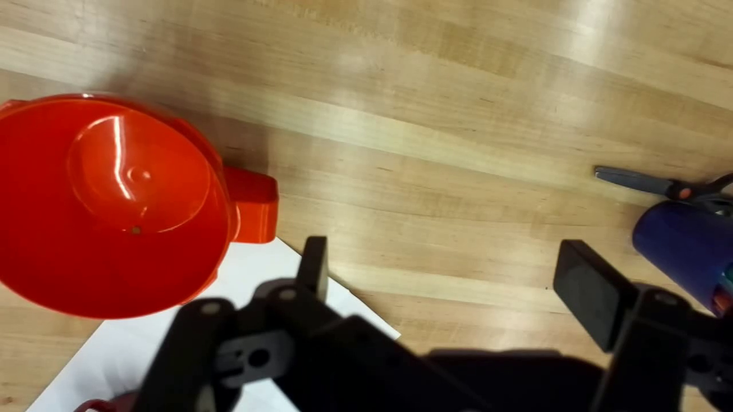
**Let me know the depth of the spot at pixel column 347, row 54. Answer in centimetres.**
That's 29.9cm.

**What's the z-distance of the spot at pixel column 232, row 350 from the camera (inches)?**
4.1in.

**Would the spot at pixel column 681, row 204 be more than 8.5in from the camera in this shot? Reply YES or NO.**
YES

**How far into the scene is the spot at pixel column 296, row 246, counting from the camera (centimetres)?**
Roughly 35.2cm.

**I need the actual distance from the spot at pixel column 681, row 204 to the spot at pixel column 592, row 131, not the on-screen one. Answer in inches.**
It comes to 5.0in.

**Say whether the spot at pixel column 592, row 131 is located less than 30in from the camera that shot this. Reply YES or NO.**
YES

